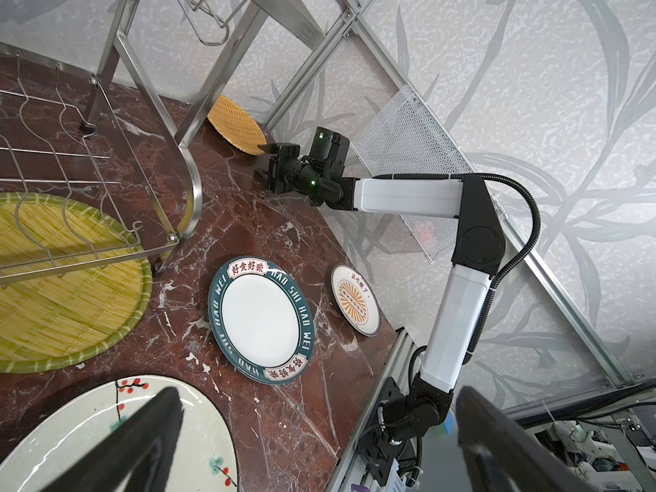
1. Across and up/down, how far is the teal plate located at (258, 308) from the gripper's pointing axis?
9.4cm left, 20.5cm down
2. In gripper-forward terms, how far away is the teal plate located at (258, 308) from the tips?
30.4cm
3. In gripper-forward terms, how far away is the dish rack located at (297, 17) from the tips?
14.6cm
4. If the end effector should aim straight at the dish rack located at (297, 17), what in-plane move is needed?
1.0cm left, 12.8cm up
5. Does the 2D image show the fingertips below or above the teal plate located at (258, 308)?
below
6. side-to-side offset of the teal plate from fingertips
9.4cm left
